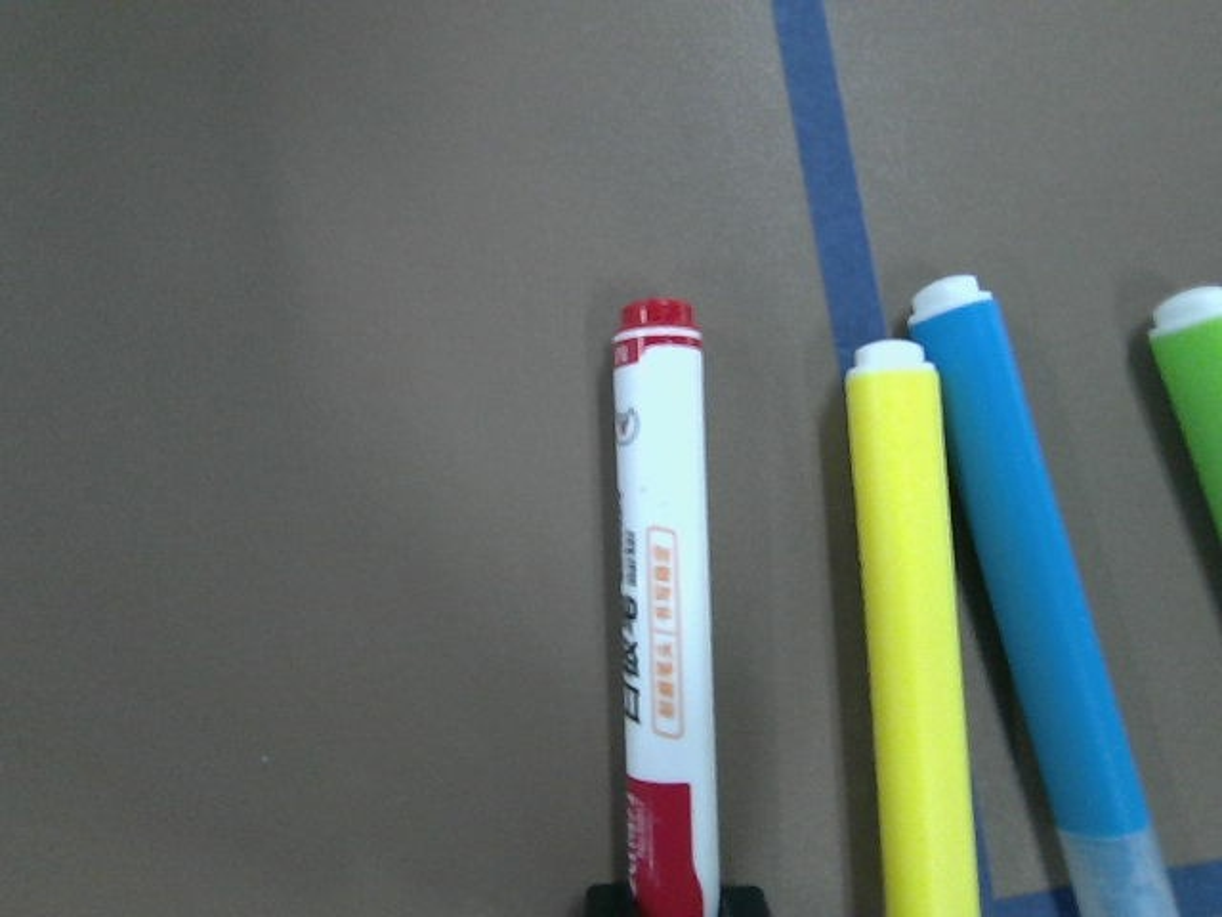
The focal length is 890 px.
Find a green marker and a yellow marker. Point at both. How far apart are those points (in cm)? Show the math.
Green marker: at (1186, 335), depth ≈ 15.1 cm
Yellow marker: at (898, 447), depth ≈ 14.6 cm
Gap in the image plane ≈ 5.5 cm
Depth gap = 15.1 - 14.6 = 0.5 cm
Total distance = sqrt(gap in the image plane^2 + depth gap^2) = sqrt(5.5^2 + 0.5^2) = 5.5 cm
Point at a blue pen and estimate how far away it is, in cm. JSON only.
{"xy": [1110, 841], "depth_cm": 14.4}
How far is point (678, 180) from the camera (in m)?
0.163
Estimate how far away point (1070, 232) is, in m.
0.164
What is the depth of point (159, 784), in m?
0.151
